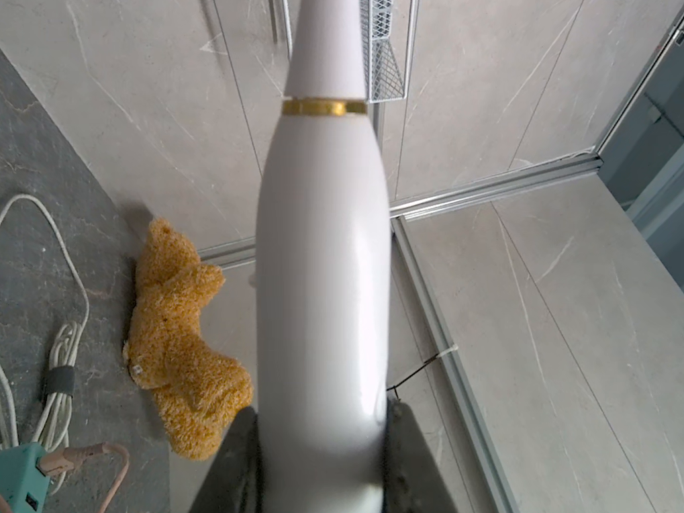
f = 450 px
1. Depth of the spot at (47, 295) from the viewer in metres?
Roughly 0.452 m.
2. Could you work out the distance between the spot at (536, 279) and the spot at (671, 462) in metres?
Roughly 0.309 m.
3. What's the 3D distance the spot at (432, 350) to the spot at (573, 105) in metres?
Roughly 0.475 m.
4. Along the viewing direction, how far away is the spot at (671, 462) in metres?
Roughly 0.742 m.
